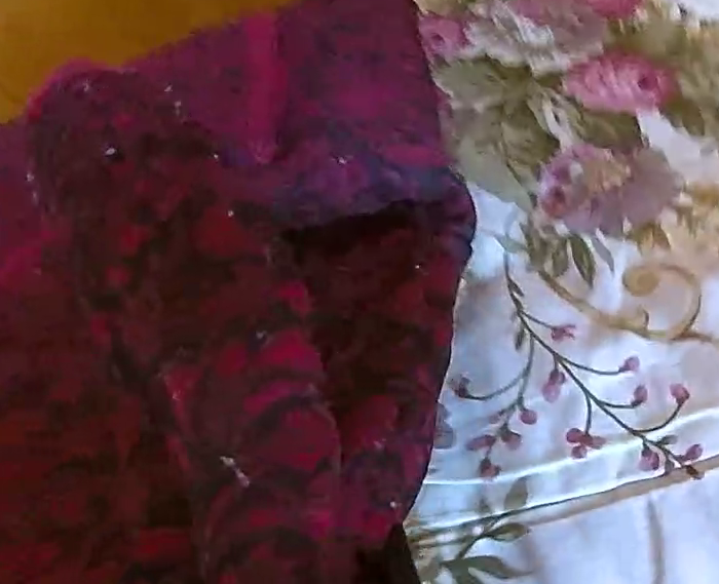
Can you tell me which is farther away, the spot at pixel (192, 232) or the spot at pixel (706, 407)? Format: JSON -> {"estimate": "spot at pixel (706, 407)"}
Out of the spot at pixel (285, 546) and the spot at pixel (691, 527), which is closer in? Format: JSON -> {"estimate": "spot at pixel (285, 546)"}
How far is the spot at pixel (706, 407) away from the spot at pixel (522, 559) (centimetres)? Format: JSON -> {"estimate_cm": 7.0}
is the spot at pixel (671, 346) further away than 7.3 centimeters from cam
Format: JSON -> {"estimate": true}
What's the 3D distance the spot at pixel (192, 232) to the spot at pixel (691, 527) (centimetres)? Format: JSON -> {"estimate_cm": 13.9}
